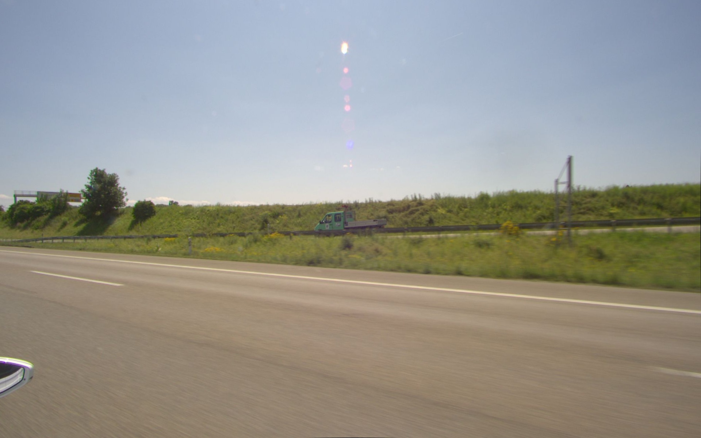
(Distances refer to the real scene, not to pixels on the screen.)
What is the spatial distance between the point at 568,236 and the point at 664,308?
10946 mm

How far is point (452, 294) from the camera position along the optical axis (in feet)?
27.9

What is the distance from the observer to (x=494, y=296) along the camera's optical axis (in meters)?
8.14

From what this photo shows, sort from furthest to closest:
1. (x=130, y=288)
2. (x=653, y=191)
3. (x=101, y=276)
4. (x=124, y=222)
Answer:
(x=124, y=222) → (x=653, y=191) → (x=101, y=276) → (x=130, y=288)

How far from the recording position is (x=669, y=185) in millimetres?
27144

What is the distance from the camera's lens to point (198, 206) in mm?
51692

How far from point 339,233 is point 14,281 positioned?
51.4 ft

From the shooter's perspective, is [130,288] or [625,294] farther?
[130,288]

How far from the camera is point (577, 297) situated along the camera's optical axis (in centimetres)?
801

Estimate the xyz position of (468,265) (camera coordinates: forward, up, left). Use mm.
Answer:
(14190, -1512, -4643)

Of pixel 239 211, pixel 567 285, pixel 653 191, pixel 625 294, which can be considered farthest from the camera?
pixel 239 211

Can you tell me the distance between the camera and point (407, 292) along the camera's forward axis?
8.60 m

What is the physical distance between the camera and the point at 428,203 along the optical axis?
117ft

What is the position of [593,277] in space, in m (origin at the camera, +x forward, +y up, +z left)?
(10.25, -1.43, -6.94)

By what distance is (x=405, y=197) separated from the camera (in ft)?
127

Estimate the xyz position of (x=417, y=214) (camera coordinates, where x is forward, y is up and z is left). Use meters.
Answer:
(34.27, 1.01, -6.34)

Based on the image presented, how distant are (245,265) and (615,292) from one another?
1271 centimetres

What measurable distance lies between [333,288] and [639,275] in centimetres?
874

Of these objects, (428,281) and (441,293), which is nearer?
(441,293)

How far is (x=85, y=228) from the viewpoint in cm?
5817

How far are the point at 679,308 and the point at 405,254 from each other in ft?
37.7

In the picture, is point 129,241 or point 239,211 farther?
point 239,211

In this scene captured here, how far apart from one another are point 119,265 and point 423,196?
92.7 feet
